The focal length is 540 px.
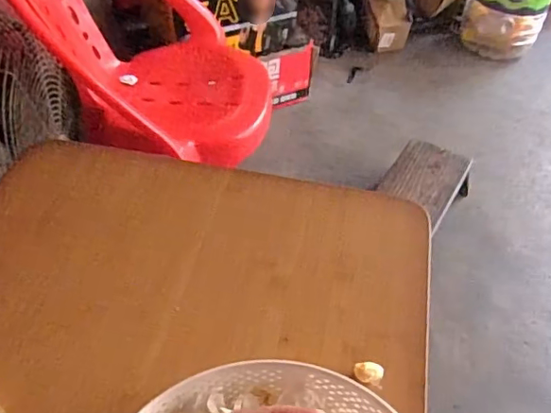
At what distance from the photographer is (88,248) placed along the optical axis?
1.833 feet

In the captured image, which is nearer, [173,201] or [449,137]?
[173,201]

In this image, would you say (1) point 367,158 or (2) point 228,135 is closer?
(2) point 228,135

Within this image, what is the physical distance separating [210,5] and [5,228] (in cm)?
85.2

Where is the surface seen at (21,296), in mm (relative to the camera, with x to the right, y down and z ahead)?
(-240, 86, 516)

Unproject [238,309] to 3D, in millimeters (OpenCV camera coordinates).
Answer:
(-34, 97, 501)

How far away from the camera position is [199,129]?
41.09 inches

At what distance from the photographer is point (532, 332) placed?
1.02 metres

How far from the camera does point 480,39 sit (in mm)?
1792

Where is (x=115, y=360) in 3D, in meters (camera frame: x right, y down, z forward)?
(-0.138, 0.134, 0.466)

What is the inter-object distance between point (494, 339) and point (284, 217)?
25.62 inches

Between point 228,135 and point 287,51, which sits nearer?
point 228,135

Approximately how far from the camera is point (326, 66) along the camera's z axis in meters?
1.72

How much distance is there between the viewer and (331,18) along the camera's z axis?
1683 mm

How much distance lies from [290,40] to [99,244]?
100.5 centimetres

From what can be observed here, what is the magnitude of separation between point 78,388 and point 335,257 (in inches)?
10.32

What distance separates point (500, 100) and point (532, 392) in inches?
37.77

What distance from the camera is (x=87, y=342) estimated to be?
483mm

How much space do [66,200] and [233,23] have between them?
849 millimetres

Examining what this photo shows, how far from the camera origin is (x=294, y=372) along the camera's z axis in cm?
40.0

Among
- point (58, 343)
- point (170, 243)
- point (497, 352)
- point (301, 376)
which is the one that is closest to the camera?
point (301, 376)

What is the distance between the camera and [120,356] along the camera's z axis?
0.47 m

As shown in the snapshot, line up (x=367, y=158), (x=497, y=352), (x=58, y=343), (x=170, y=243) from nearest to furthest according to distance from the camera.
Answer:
(x=58, y=343)
(x=170, y=243)
(x=497, y=352)
(x=367, y=158)
